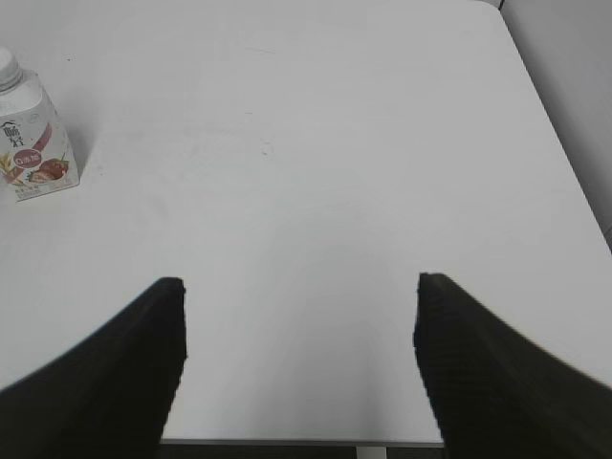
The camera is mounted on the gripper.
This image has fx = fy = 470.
To bring the tool in line with the bottle, nudge it left.
The forward distance from the fingertips along the tool axis to the bottle is 310mm.
